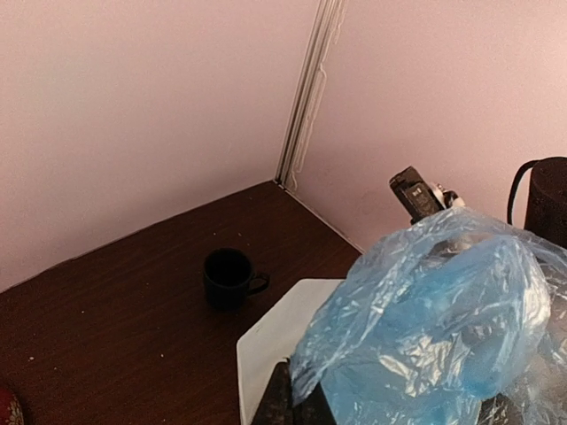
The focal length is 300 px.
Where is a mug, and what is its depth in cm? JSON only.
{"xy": [229, 277], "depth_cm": 56.2}
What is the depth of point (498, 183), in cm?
49.8
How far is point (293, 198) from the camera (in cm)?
84.0
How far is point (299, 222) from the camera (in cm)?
77.0
